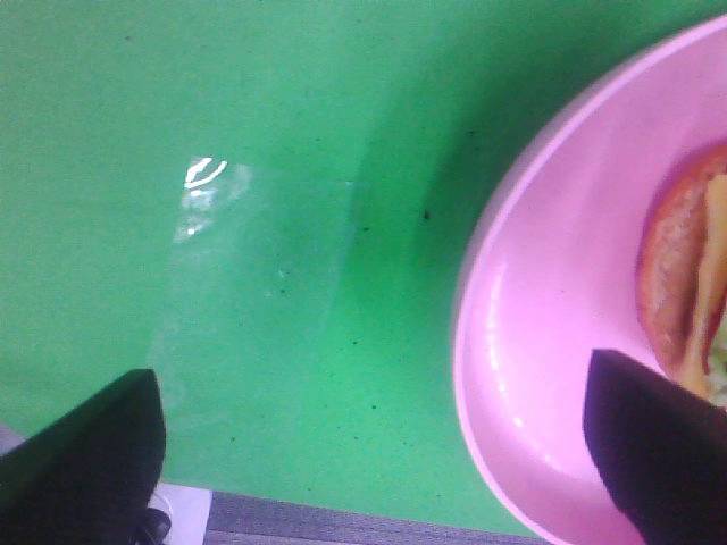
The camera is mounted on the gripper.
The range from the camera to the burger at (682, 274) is 20 centimetres.
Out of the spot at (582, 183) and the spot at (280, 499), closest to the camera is the spot at (582, 183).
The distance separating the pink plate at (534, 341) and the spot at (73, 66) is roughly 18 centimetres.
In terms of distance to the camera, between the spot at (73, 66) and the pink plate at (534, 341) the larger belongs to the pink plate at (534, 341).
